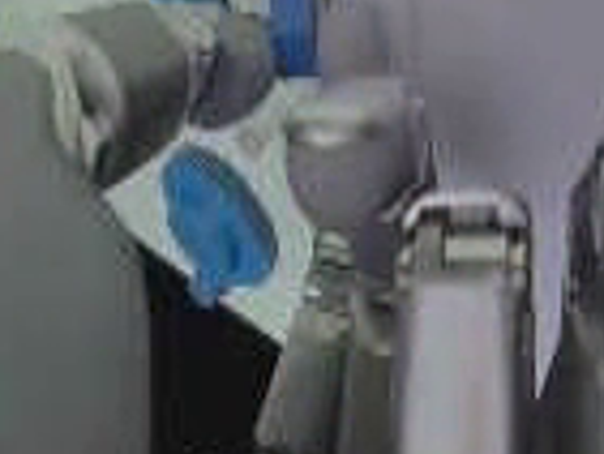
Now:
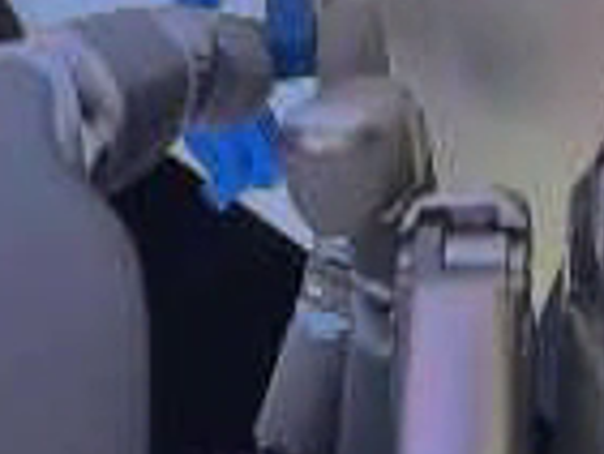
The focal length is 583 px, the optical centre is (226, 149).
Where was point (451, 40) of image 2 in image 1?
[445, 113]
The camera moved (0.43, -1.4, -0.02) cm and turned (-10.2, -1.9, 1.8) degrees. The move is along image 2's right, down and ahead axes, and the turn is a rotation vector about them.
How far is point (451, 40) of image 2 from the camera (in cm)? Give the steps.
Match in image 1: (445, 113)
Lens distortion: too large to triangulate
Depth ≈ 15.1 cm
